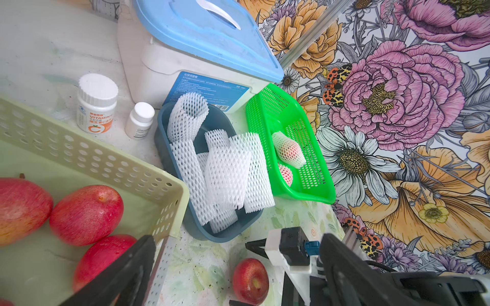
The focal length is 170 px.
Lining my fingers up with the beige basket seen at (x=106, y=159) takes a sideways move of 164 millimetres left.
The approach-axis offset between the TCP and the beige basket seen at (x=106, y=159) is 120 millimetres.
